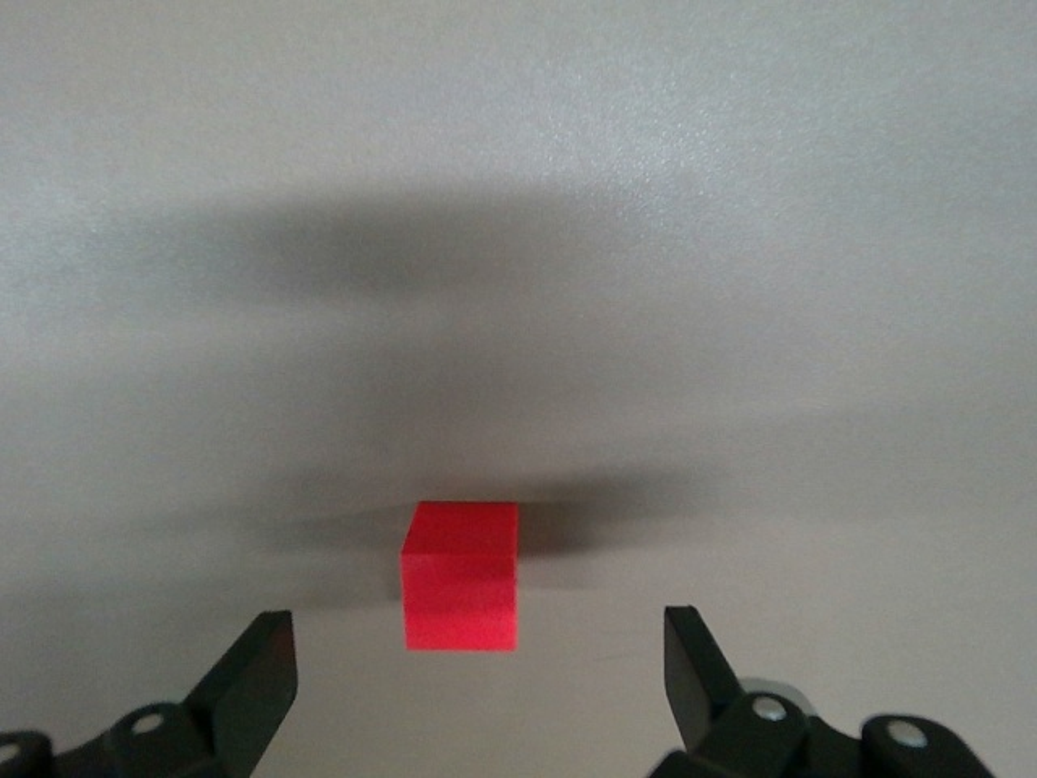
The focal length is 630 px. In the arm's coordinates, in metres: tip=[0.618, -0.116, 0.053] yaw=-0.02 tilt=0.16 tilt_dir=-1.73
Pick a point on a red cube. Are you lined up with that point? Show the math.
Red cube: at (459, 558)
Spot straight below the gripper: (487, 562)
Error right in the image ≈ -0.008 m
Error up in the image ≈ 0.002 m
Image right, in the arm's axes = (cos(yaw), sin(yaw)) = (cos(-0.02), sin(-0.02)) = (1.000, -0.020)
Image up, in the arm's axes = (-sin(yaw), cos(yaw)) = (0.020, 1.000)
Move = error right · image right + error up · image up = -0.008 · (1.000, -0.020) + 0.002 · (0.020, 1.000) = (-0.008, 0.002) m
Target = tip + move = (0.618, -0.116) + (-0.008, 0.002) = (0.610, -0.114) m
Length of the move = √((-0.008)² + 0.002²) = 0.008 m
Lined up (within 0.02 m)? 0.008 < 0.02, so yes
